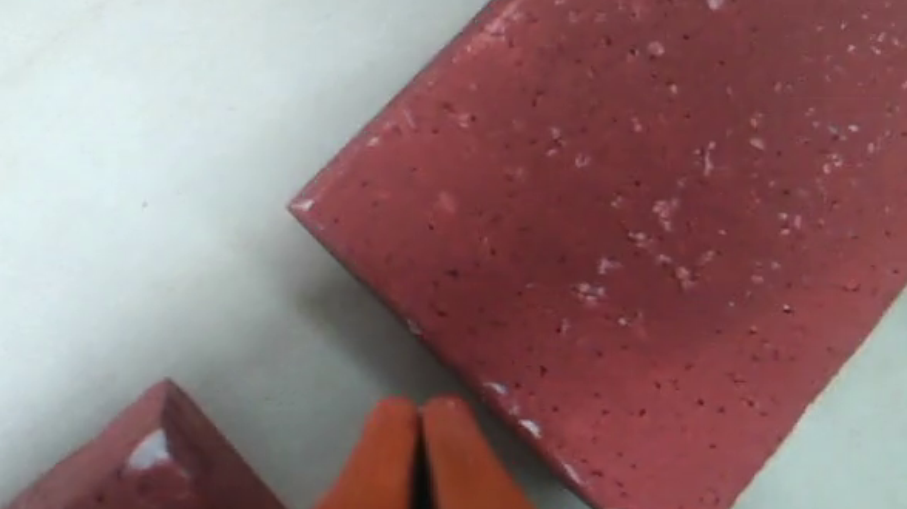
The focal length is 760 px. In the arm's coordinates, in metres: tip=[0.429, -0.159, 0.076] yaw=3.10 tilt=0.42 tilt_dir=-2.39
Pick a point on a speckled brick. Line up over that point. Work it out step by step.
Speckled brick: pixel (627, 205)
Going straight down, the gripper lands at: (321, 357)
Gap right in the picture ≈ 0.055 m
Gap up in the picture ≈ 0.040 m
Picture right, in the arm's axes = (cos(yaw), sin(yaw)) = (cos(3.10), sin(3.10)) = (-0.999, 0.042)
Picture up, in the arm's axes = (-sin(yaw), cos(yaw)) = (-0.042, -0.999)
Move = gap right × picture right + gap up × picture up = 0.055 × (-0.999, 0.042) + 0.040 × (-0.042, -0.999) = (-0.057, -0.038) m
New position = tip + move = (0.429, -0.159) + (-0.057, -0.038) = (0.372, -0.197) m
Distance to move = √((-0.057)² + (-0.038)²) = 0.069 m
Lined up to begin with (within 0.02 m)? 0.069 ≥ 0.02, so no
